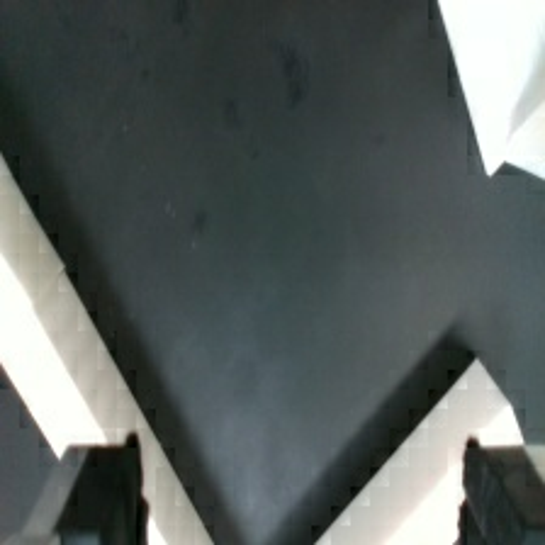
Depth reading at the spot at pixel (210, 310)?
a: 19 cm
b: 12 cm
a: 19 cm
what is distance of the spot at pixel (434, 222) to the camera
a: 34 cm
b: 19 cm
b: 19 cm
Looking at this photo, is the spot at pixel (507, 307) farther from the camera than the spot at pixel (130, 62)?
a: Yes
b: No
a: Yes
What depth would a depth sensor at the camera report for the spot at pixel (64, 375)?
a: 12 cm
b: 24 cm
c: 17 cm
c: 17 cm
